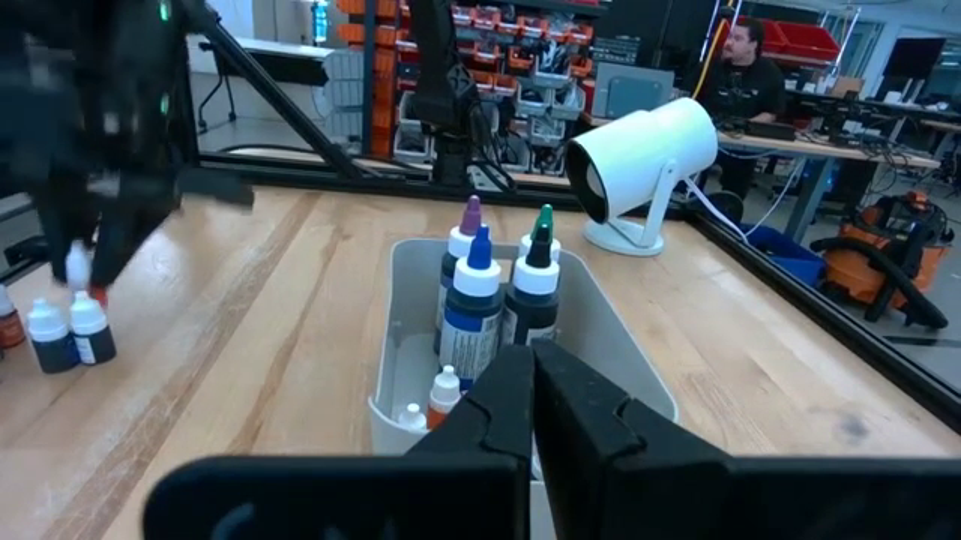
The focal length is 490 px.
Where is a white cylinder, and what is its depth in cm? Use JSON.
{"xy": [619, 155], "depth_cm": 53.7}
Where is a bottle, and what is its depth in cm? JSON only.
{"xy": [475, 299], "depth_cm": 29.1}
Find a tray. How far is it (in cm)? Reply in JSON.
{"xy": [595, 338], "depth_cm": 32.4}
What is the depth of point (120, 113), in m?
0.297
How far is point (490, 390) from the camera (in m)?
0.077
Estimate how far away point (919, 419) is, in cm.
37.2
